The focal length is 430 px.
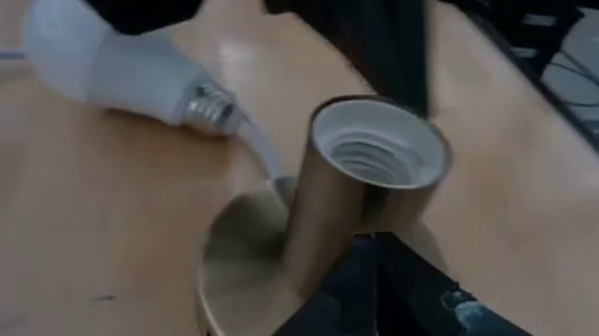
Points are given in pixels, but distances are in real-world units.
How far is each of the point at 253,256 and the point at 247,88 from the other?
138 millimetres

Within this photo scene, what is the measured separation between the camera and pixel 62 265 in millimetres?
162

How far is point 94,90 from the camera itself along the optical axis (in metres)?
0.207

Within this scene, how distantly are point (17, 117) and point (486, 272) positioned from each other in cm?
23.3

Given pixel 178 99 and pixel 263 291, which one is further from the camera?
pixel 178 99

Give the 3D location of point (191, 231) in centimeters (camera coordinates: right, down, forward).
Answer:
(-4.4, 2.7, 18.2)

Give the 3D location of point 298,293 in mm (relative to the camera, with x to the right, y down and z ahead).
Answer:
(0, 43, 147)

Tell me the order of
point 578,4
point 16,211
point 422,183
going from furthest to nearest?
point 578,4 > point 16,211 > point 422,183

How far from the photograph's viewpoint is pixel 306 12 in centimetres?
15.5

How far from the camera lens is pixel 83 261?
0.164 meters

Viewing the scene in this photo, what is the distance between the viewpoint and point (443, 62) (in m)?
0.341

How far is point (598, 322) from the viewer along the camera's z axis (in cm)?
17.7

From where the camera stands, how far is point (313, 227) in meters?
0.131

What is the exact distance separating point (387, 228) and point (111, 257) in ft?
0.352

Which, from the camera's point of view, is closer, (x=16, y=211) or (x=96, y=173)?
(x=16, y=211)

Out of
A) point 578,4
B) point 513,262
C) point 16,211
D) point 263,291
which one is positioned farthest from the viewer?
point 578,4

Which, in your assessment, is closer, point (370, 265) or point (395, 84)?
point (370, 265)

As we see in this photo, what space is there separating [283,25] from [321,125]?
0.236 m

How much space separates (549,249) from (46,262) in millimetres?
223

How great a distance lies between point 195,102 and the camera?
0.707 ft

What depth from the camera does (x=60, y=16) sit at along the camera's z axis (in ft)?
0.647

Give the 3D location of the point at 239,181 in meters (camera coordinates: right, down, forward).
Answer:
(-0.028, 0.006, 0.207)

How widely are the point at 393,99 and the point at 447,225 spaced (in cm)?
9.9
